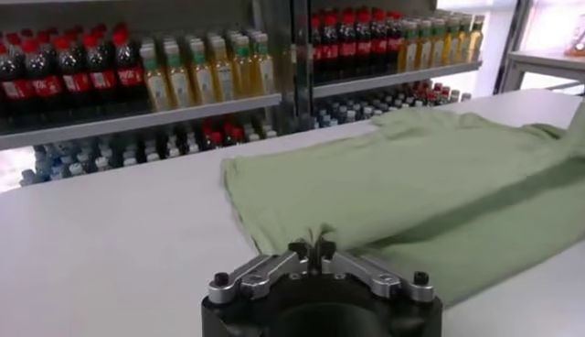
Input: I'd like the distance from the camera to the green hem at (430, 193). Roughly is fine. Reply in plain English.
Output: That's 0.38 m.
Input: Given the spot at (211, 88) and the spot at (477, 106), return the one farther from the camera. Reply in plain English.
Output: The spot at (211, 88), I'd say.
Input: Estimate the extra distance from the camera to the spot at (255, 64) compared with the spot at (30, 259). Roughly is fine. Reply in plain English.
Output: Around 0.70 m, I think.
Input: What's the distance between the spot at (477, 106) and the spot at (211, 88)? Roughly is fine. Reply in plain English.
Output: 0.77 m or so.
